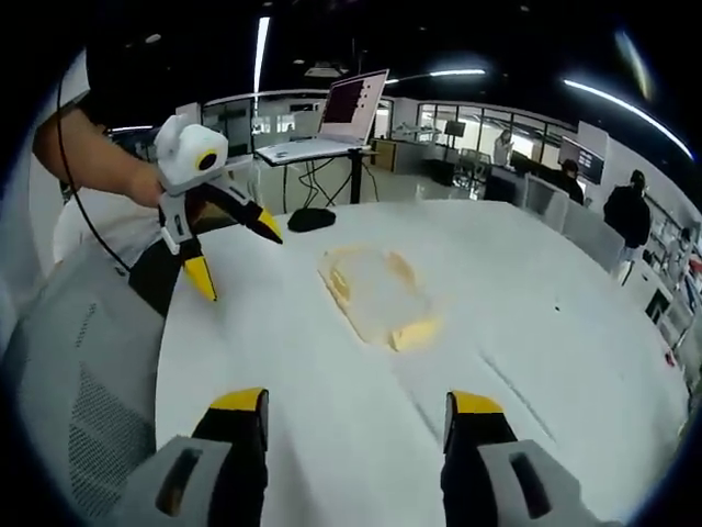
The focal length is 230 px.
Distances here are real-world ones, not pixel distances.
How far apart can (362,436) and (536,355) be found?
0.794 ft

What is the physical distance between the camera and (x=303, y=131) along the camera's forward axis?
15.035 ft

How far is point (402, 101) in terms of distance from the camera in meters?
4.521

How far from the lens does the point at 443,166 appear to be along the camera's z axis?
4036 millimetres

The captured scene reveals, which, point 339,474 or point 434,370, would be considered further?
point 434,370

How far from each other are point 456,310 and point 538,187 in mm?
1751

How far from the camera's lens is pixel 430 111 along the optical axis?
4.489 m

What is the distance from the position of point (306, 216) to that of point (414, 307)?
0.937 ft

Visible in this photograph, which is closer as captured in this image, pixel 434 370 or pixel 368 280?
pixel 434 370

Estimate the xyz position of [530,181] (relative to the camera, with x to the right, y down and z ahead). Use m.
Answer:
(1.413, -0.782, 1.296)

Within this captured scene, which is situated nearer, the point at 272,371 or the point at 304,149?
the point at 272,371

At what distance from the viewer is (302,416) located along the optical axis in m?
0.174

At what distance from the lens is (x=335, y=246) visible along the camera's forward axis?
1.318ft

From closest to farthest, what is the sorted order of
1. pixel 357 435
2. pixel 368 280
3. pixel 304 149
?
pixel 357 435 → pixel 368 280 → pixel 304 149

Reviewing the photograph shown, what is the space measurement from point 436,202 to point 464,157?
15.580 feet

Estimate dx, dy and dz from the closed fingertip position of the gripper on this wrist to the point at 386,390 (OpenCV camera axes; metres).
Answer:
(0.022, 0.048, 0.071)

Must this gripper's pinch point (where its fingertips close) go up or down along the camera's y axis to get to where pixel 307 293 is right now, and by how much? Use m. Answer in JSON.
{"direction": "up", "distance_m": 0.038}

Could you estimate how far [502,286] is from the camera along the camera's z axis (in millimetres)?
333

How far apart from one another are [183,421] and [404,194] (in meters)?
3.467

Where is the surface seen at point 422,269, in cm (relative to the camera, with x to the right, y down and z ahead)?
(11.4, -1.8, 35.8)

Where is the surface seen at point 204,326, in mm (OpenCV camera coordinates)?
(-183, 57, 244)

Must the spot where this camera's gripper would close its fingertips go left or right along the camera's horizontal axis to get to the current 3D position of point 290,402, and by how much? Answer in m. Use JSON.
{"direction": "left", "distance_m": 0.067}

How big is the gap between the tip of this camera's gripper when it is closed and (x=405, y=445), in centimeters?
9.3

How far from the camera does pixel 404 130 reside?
4149 mm

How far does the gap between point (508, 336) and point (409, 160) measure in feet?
15.239

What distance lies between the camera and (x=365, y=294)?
11.94 inches

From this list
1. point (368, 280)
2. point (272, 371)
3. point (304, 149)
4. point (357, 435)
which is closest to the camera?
point (357, 435)
